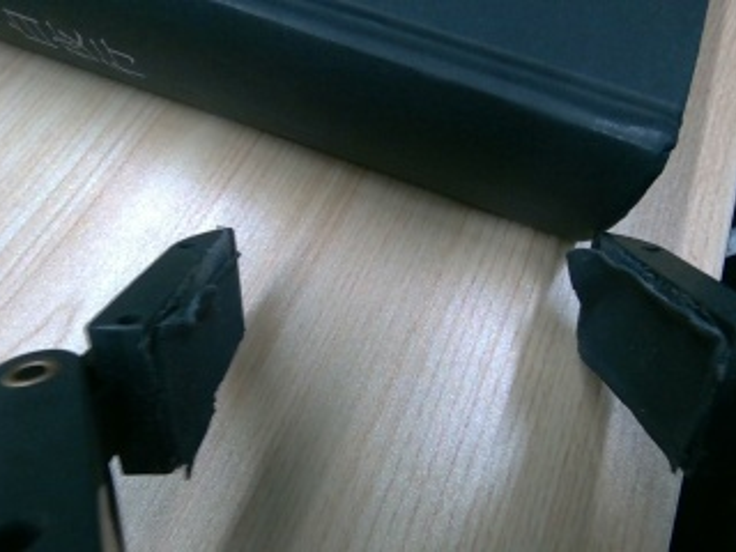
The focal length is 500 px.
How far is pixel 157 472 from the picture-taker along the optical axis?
0.069m

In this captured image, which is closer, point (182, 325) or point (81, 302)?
point (182, 325)

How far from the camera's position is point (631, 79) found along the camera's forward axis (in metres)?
0.082

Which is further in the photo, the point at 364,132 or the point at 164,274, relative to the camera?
the point at 364,132

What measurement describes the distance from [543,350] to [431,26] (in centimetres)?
6.6

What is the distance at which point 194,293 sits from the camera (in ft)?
0.247

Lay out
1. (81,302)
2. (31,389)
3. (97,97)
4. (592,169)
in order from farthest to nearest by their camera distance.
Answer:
(97,97) → (81,302) → (592,169) → (31,389)

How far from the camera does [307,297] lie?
0.351ft

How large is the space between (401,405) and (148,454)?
0.156ft

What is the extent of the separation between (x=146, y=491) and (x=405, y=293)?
6.3 centimetres

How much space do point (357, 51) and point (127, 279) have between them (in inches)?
2.66

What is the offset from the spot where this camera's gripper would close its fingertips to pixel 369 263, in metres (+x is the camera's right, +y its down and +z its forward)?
(-0.006, 0.002, 0.003)

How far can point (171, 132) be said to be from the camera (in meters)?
0.123

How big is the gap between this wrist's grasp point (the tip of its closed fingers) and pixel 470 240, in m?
0.018

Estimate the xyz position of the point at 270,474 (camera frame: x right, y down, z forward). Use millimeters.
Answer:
(-18, 37, 93)

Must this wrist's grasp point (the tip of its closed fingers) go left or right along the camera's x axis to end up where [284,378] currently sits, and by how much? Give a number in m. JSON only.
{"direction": "left", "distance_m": 0.023}

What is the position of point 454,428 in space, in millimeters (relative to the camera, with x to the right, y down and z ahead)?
(17, 30, 97)

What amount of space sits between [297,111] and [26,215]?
67 mm

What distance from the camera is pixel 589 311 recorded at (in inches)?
3.48

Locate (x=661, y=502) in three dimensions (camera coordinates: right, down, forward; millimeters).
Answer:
(55, 43, 92)

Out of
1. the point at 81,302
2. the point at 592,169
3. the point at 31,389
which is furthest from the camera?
the point at 81,302

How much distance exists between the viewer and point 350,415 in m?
0.098

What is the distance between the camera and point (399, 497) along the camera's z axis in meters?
0.092

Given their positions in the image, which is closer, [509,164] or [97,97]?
[509,164]

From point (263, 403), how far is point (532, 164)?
0.068 m

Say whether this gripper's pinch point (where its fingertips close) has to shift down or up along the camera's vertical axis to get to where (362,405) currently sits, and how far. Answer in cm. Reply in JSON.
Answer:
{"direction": "down", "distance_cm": 3.0}

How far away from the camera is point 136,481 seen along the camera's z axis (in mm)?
92
